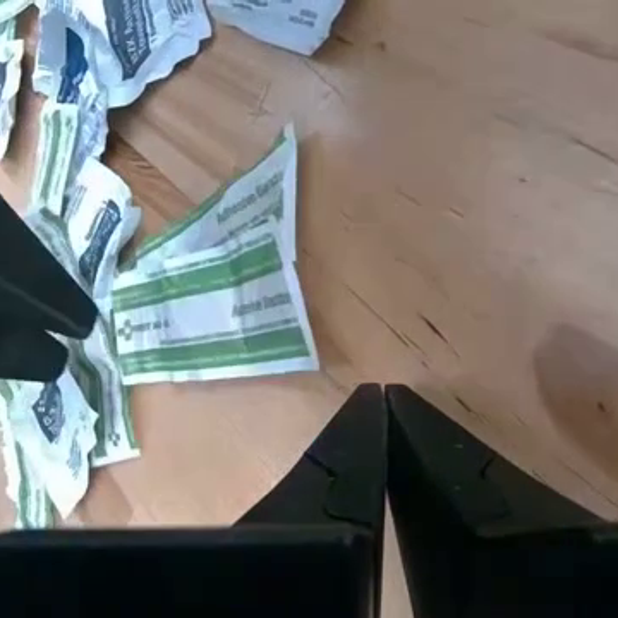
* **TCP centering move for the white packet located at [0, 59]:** Left: 155 millimetres and up: 73 millimetres.
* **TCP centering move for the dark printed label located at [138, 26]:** Left: 73 millimetres and up: 78 millimetres.
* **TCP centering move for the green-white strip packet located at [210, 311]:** Left: 44 millimetres and up: 3 millimetres.
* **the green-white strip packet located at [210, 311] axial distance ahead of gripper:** 43 millimetres.
